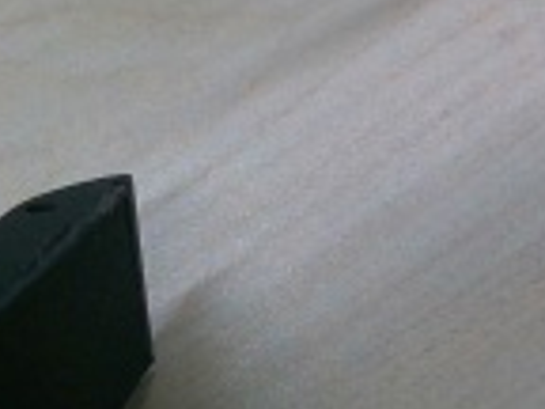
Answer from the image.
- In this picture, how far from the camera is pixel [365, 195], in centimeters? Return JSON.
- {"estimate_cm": 11.0}
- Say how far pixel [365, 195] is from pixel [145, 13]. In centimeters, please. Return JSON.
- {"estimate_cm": 4.6}
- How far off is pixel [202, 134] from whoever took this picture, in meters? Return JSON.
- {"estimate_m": 0.119}
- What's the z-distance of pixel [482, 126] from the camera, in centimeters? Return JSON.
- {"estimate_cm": 11.1}
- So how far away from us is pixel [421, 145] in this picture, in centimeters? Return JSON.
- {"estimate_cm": 11.1}
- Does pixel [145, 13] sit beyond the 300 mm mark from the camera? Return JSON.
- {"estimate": false}
